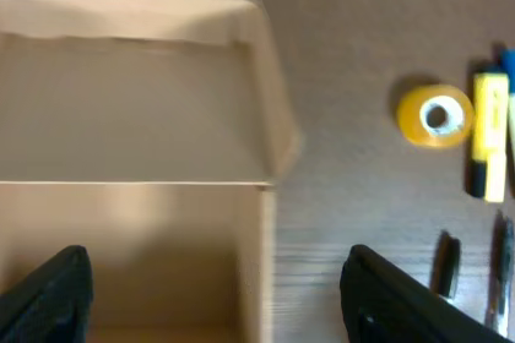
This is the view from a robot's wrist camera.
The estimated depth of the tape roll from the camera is 35 cm.
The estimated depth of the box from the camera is 25 cm.
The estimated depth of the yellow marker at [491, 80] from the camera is 34 cm.
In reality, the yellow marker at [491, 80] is 3 cm wide.
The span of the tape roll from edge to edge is 6 cm.
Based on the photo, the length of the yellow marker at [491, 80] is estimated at 11 cm.
